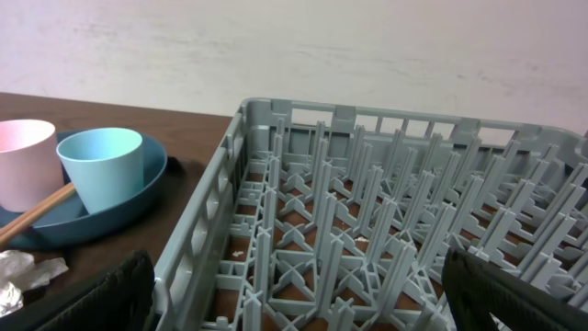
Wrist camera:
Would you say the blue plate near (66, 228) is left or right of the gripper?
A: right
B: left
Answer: B
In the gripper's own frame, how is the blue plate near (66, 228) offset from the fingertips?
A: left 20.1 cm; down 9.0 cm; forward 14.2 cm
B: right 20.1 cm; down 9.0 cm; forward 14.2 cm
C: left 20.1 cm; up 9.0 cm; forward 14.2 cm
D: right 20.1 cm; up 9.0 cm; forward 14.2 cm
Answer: A
